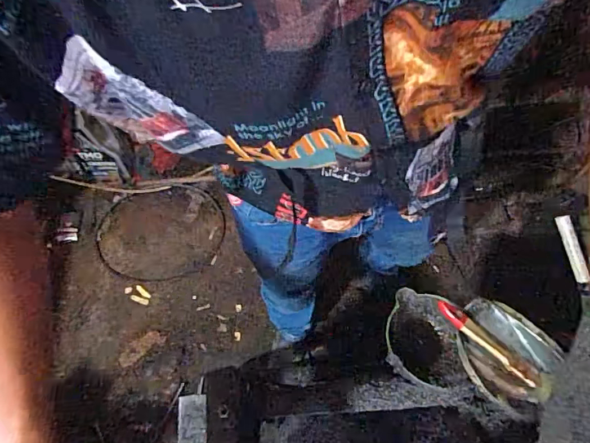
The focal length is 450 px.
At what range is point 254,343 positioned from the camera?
1.322 meters

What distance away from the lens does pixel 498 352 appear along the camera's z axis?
0.557 meters

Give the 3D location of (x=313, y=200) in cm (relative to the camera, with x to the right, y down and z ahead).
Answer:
(2.2, -2.4, 51.2)

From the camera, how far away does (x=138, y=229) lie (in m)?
1.479

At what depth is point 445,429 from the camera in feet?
2.244

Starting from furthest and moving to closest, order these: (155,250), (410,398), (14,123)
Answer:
(155,250)
(410,398)
(14,123)

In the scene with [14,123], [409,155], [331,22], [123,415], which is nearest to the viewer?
[331,22]

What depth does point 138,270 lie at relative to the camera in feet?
4.674

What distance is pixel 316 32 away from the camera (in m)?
0.248

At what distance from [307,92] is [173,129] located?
104 millimetres

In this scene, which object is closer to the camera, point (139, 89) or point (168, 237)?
point (139, 89)

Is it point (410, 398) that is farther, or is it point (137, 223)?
point (137, 223)

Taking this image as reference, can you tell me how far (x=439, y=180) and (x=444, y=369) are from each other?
26.7 cm

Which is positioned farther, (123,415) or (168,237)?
(168,237)

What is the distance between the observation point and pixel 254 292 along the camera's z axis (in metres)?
1.398

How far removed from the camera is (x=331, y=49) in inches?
10.25

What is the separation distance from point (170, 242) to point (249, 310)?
13.90 inches

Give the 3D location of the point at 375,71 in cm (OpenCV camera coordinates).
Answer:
(5.1, -9.5, 28.2)

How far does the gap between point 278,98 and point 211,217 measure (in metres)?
1.225

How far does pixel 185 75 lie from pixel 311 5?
3.71 inches

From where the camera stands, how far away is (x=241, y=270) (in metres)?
1.428

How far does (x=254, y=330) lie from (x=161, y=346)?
0.274 meters

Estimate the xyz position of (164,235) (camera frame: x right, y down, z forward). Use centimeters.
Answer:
(-43.2, 4.7, 146.8)
